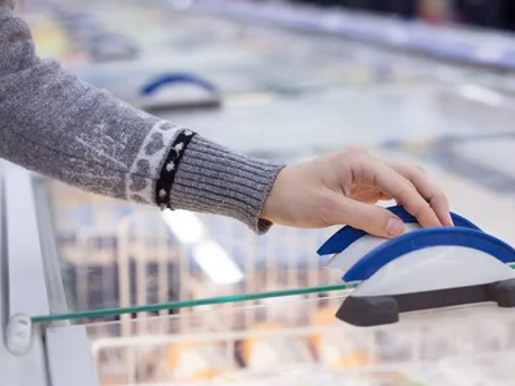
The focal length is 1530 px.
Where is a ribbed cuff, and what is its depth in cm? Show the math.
Location: (224, 183)
Edge pixels: (177, 169), (267, 196)
Apparent span = √((267 − 177)² + (196 − 169)²) = 94 px
Physical span ≈ 7.8 cm
Distance from the camera = focal length × physical span ÷ apparent span = 1530 × 7.8 ÷ 94 = 127.0 cm
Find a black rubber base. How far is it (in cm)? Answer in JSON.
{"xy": [433, 300], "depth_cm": 119.3}
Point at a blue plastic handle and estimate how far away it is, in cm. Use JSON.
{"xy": [426, 242], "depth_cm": 119.2}
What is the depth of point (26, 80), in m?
1.292
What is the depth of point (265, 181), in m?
1.264
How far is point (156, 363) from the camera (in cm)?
132.8
